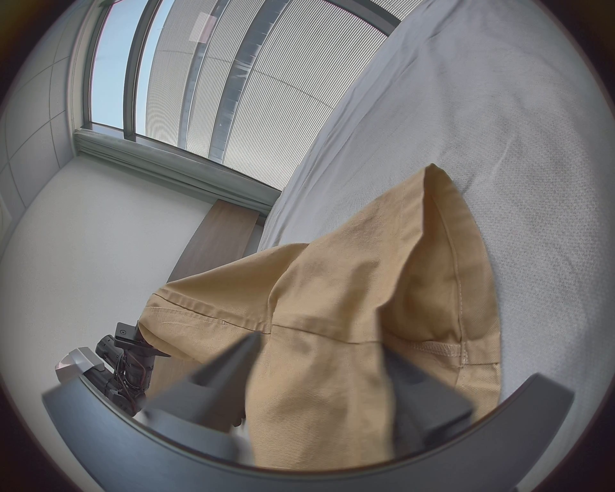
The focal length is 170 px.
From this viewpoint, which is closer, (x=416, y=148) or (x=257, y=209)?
(x=416, y=148)

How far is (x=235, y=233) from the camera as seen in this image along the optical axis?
1.193 metres

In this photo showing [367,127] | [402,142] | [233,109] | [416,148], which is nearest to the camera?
[416,148]

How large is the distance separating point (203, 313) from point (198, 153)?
57.84 inches

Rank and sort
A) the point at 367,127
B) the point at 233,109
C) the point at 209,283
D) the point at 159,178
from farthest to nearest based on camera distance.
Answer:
the point at 159,178, the point at 233,109, the point at 367,127, the point at 209,283

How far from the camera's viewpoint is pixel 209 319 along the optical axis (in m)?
0.185

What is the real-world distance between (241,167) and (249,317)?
132.1 cm

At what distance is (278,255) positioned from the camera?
0.251 metres

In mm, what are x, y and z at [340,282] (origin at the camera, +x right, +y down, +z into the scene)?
(24, 25, 116)

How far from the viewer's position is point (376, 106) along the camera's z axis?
25.0 centimetres

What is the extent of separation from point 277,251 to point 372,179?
169 millimetres

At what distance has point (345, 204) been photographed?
23.5cm

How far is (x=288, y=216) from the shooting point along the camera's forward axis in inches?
22.16

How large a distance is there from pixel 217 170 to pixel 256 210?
1.522 feet

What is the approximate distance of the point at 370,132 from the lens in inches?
9.37

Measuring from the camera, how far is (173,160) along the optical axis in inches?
38.08

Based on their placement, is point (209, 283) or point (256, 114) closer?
point (209, 283)

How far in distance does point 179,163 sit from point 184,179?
0.467 ft

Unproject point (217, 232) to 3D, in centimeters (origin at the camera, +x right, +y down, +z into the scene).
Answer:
(-65.6, -10.0, 113.1)

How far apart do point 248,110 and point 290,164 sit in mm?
486

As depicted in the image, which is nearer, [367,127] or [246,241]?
[367,127]

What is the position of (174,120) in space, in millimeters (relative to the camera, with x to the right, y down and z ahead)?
(-1037, -988, 875)

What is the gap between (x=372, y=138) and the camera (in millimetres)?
227
